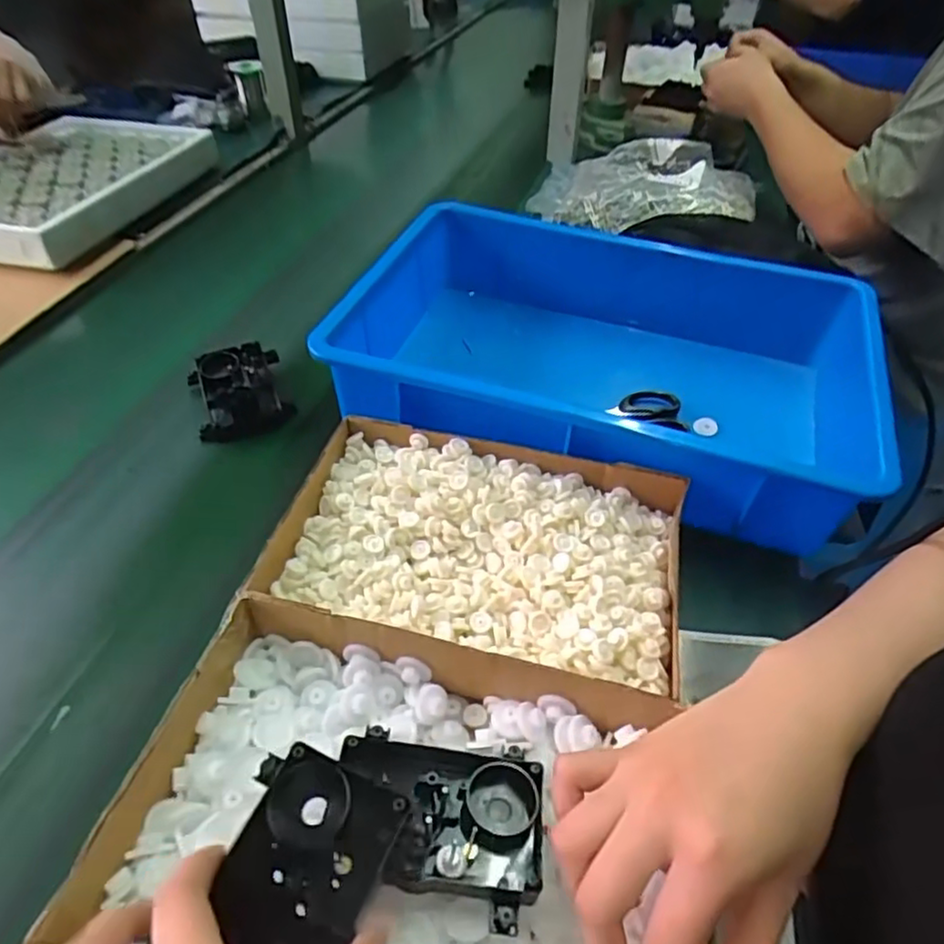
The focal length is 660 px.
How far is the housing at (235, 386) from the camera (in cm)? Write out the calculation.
Edges: (199, 437), (297, 410)
Physical size ≈ 9.1 cm
Size in pixels = sqrt((297 - 199)^2 + (437 - 410)^2) = 102 px
Depth = focal length * physical size / size in pixels = 660 * 9.1 / 102 = 58.9 cm
